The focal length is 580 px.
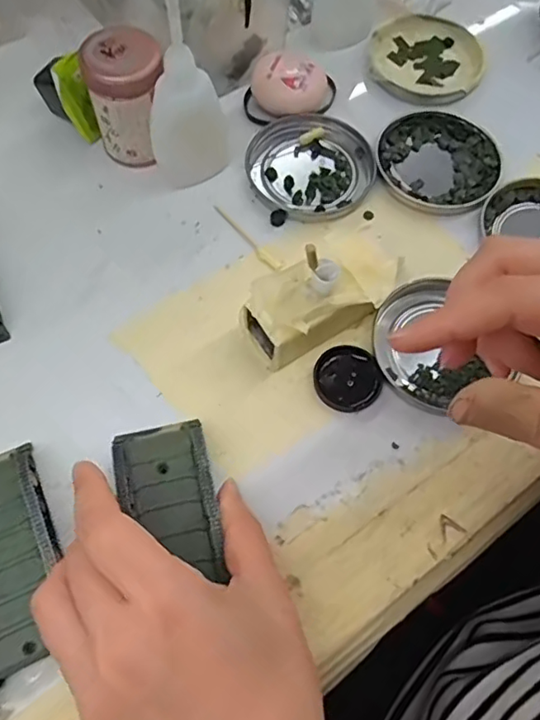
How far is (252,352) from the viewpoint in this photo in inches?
12.37

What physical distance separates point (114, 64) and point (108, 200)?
7.7 cm

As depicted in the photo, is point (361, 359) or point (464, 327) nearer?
point (464, 327)

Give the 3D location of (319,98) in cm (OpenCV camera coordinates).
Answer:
(3.3, -17.1, 37.7)

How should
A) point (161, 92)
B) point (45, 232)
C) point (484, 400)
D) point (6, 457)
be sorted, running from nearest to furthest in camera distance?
point (484, 400), point (6, 457), point (161, 92), point (45, 232)

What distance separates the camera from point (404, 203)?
1.171 feet

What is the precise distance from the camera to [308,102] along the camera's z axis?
373 millimetres

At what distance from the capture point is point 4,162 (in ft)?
1.192

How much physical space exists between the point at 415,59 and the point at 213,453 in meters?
0.320

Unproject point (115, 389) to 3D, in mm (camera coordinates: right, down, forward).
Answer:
(-81, 15, 303)

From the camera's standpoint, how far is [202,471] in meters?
0.269

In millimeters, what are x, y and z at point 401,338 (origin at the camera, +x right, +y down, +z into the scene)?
(48, -8, 212)

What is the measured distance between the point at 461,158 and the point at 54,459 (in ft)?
1.002

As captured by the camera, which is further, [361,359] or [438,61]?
[438,61]

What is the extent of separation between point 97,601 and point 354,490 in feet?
0.436

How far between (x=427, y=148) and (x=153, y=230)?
0.616 ft

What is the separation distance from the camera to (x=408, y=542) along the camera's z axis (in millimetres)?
277

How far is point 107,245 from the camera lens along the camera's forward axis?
34.0 cm

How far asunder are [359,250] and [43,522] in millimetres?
203

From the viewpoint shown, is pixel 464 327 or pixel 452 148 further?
pixel 452 148

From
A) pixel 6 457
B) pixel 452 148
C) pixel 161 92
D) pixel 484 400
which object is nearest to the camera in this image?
pixel 484 400

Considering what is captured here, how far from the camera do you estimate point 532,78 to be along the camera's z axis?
1.376 ft

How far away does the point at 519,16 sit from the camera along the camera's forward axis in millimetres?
427
